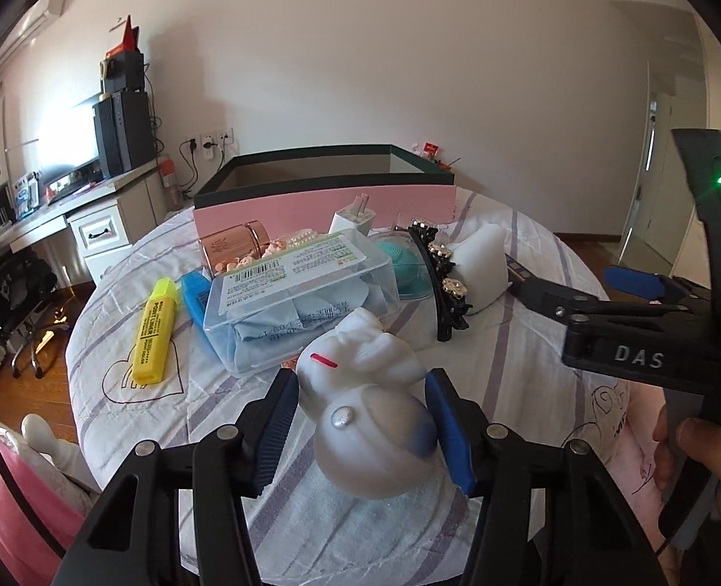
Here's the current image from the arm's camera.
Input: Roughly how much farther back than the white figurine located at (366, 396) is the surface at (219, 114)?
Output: The surface at (219, 114) is farther by 102.4 centimetres.
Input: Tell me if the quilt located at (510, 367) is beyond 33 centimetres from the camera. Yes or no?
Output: no
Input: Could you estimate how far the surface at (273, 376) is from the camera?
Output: Estimated at 14.8 centimetres.
